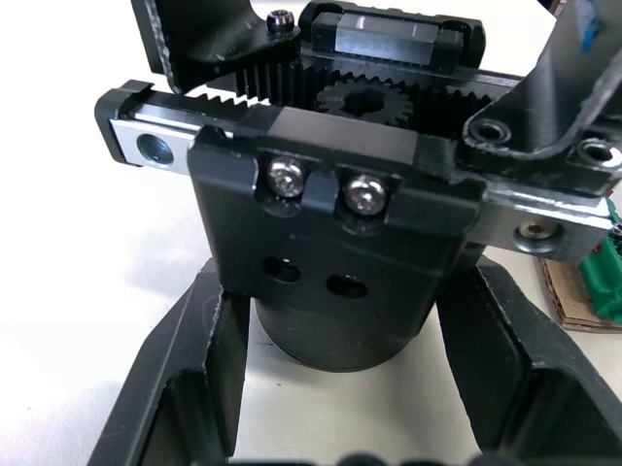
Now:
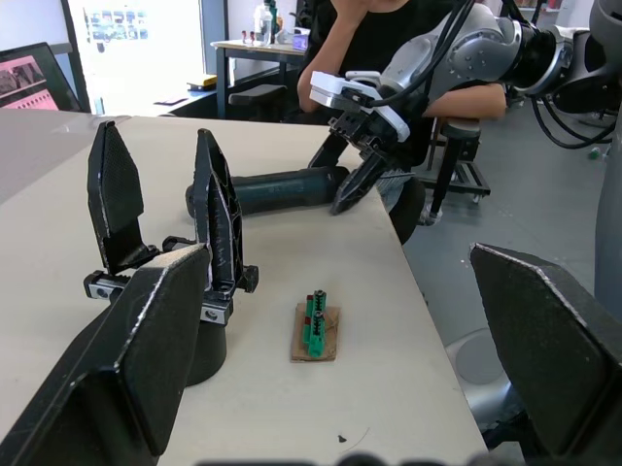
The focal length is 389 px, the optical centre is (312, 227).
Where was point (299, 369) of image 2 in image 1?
[591, 348]
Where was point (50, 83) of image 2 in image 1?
out of view
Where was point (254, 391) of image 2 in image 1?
hidden
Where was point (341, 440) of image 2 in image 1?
out of view
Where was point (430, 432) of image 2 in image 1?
out of view
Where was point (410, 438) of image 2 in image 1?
out of view
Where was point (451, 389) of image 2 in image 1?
out of view
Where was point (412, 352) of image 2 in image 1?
out of view
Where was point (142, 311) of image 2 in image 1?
on the gripper
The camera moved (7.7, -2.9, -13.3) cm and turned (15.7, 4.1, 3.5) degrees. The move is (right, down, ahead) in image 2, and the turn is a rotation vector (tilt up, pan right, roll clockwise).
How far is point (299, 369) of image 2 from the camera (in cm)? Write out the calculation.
Same point in image 1: (591, 348)
Lens distortion: small
With the camera's turn undone = (591, 348) rotated by (-15.7, -4.1, -3.5) degrees = (593, 450)
Parallax in x = 593 - 299 = 294 px
Pixels from centre = 593 - 312 = 281 px
Depth = (focal length · move right - pixels from centre · move ahead) / parallax = (389 · 7.7 - 281 · (-13.3)) / 294 = (2995.3 - (-3737.3)) / 294 = 6732.6 / 294 = 22.9 cm
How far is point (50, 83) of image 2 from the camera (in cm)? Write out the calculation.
Same point in image 1: out of view, so can't triangulate
Depth ≈ 85.1 cm
